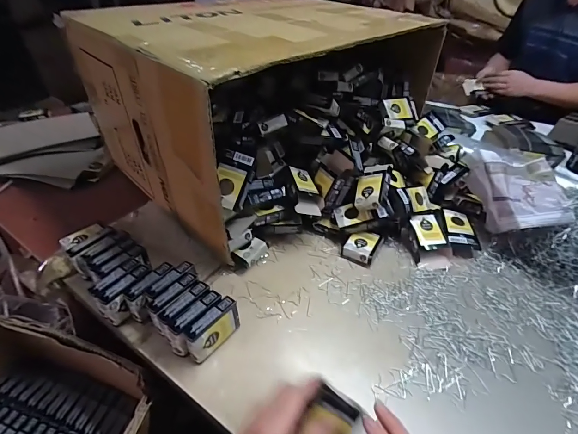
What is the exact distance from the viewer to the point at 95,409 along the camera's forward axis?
0.522 m

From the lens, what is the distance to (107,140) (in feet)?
2.370

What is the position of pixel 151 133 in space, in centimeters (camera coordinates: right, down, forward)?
(-21.5, -13.1, 49.6)

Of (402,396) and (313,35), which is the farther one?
(313,35)

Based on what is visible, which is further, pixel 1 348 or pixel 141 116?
pixel 1 348

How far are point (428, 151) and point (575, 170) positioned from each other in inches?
17.31

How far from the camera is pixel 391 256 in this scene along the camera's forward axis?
56.3cm

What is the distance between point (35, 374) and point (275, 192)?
0.528 metres

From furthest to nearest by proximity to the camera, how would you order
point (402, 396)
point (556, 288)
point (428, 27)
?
point (428, 27)
point (556, 288)
point (402, 396)

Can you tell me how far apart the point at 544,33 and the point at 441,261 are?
1.054 meters

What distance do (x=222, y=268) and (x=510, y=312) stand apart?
1.474 ft

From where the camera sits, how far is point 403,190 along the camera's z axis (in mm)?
567

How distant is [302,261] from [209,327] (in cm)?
20.6

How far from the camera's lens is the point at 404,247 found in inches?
22.86

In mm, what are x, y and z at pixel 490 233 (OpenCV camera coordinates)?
(379, 31, 598)

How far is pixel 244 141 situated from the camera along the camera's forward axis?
0.517 meters

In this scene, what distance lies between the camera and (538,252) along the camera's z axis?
1.709 feet

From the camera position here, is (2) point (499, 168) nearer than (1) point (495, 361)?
No

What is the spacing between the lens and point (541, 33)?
1.070 meters

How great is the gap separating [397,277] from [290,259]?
0.180 metres

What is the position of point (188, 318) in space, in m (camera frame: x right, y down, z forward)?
(-0.126, 0.127, 0.403)

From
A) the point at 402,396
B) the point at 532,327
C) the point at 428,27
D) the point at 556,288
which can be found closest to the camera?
the point at 402,396

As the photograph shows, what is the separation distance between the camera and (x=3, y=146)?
2.612 feet
